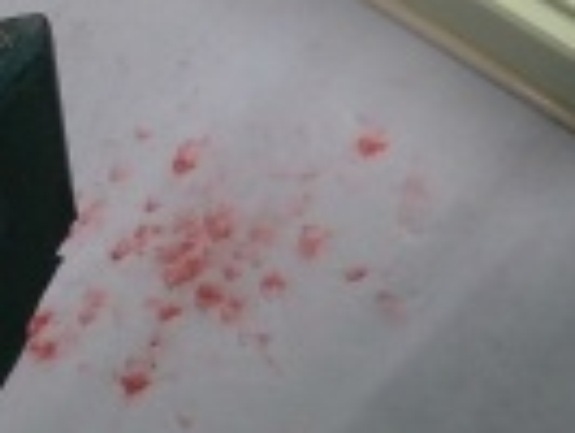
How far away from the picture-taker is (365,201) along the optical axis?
5.61 inches

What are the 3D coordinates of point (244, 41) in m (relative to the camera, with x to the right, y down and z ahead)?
(-0.007, -0.031, 0.163)

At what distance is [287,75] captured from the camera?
0.157 meters

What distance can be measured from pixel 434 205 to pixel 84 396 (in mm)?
60

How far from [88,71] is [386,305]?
2.95 inches

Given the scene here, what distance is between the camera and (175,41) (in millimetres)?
169

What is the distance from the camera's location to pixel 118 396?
145 millimetres

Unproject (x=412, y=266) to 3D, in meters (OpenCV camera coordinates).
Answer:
(0.018, 0.007, 0.135)

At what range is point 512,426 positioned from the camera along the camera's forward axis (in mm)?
122

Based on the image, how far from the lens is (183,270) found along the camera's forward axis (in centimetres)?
14.9

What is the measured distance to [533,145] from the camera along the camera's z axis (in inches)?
5.33

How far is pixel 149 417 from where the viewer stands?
5.58 inches

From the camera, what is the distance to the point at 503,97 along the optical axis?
14.0cm

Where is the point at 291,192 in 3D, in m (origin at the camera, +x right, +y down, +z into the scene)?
(0.001, -0.004, 0.148)
